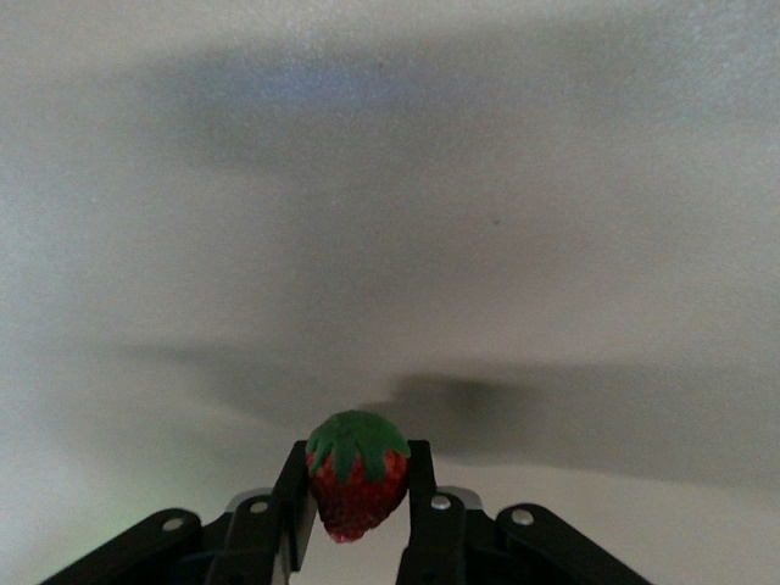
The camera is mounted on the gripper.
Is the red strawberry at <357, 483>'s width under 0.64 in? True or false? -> false
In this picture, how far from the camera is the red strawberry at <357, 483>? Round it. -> 5 in
